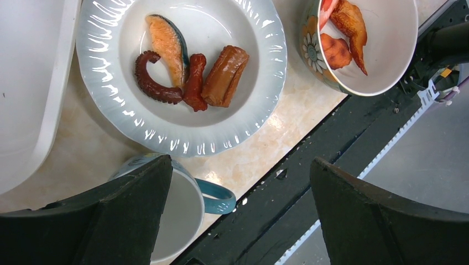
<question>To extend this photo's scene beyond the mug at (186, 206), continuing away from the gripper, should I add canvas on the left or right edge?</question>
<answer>left</answer>
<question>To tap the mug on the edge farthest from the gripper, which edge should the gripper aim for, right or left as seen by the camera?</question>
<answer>left</answer>
